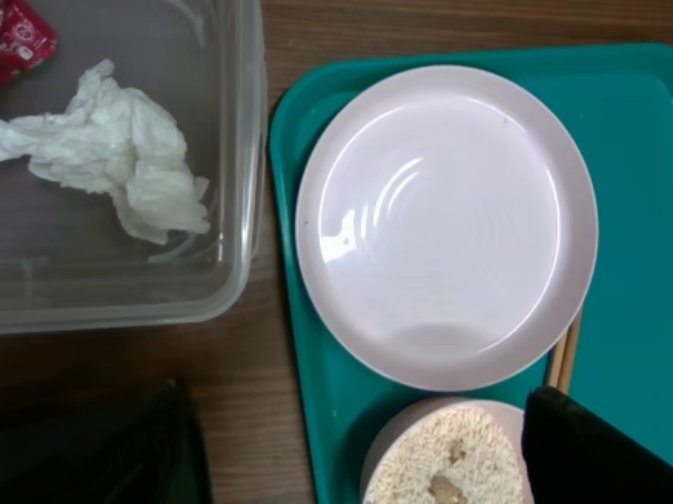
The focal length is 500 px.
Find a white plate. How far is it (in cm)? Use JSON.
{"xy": [449, 209], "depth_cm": 30.3}
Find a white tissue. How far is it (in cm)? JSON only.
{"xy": [106, 148], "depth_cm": 22.6}
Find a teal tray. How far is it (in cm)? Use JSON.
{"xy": [659, 375], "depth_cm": 34.2}
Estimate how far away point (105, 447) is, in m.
0.067
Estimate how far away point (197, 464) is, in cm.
26.9
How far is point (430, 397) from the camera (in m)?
0.301
